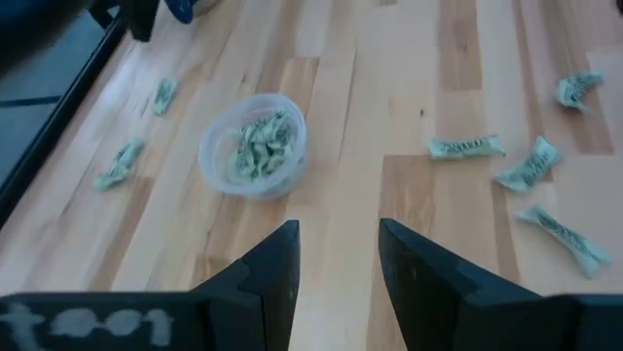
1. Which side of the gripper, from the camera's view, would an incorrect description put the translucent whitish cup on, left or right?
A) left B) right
B)
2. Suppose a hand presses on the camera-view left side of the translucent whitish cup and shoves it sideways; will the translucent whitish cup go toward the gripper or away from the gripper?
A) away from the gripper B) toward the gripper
B)
